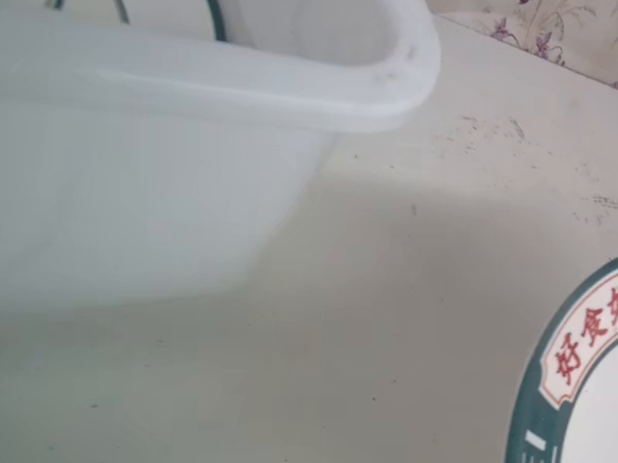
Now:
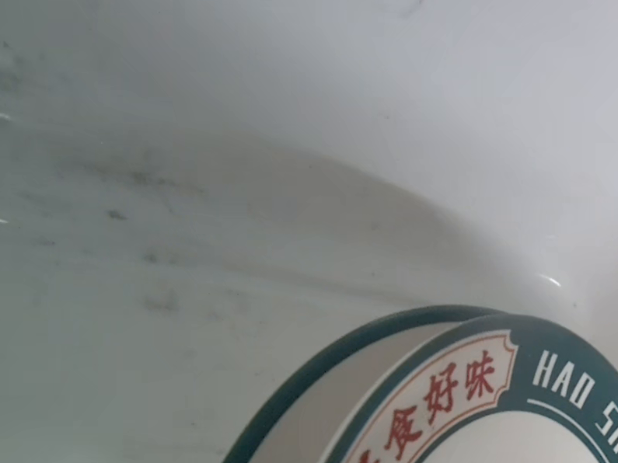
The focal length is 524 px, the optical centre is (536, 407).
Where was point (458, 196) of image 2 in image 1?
out of view
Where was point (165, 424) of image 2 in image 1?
out of view
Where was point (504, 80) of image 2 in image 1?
out of view
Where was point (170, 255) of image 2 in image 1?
out of view
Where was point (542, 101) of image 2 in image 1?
out of view
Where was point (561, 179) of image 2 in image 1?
out of view
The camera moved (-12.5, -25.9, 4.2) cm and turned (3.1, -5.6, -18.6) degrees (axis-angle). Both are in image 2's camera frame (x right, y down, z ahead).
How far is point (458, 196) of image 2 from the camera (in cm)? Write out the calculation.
Match in image 1: out of view, so can't triangulate
Estimated depth: about 20.4 cm
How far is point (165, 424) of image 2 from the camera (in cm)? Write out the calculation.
Match in image 1: out of view, so can't triangulate
Estimated depth: about 15.9 cm
